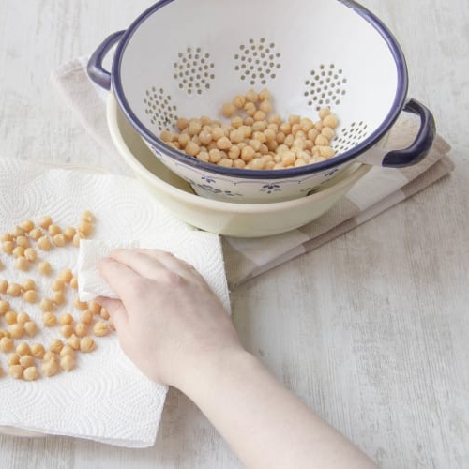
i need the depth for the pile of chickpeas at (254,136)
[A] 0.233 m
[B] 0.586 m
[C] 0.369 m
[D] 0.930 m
[D] 0.930 m

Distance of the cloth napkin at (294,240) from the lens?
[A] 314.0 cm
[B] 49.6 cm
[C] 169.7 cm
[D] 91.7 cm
[D] 91.7 cm

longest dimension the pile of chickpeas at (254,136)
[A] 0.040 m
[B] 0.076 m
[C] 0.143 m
[C] 0.143 m

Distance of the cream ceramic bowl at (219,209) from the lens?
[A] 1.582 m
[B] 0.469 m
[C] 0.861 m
[C] 0.861 m

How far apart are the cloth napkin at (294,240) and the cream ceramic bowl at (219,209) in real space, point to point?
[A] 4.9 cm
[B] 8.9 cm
[B] 8.9 cm

